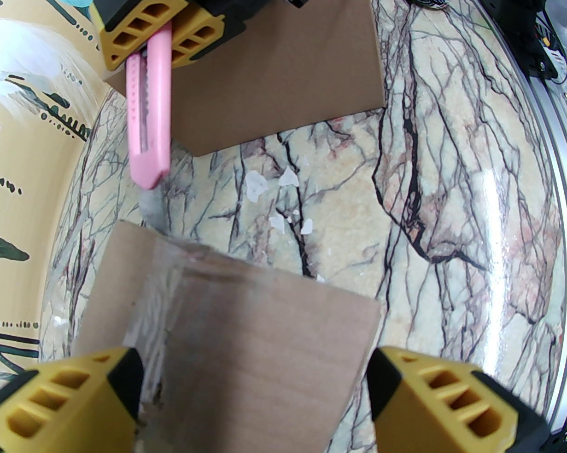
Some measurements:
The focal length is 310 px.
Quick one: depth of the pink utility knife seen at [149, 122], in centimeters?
Estimated at 12.2 cm.
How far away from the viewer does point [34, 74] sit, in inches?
It's roughly 13.9 in from the lens.
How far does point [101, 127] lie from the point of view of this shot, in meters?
It's about 0.467 m away.
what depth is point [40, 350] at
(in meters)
Roughly 0.360 m from the viewpoint.
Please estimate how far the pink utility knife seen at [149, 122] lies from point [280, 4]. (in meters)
Around 0.131 m.
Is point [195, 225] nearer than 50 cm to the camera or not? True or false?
True.
